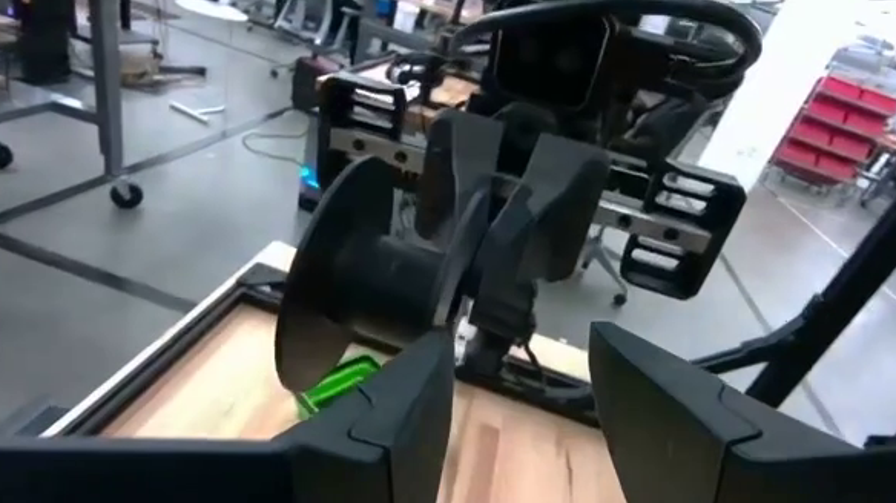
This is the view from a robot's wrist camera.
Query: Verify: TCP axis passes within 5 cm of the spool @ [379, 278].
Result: yes
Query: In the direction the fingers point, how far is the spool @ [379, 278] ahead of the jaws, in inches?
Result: That'd be 1 in.
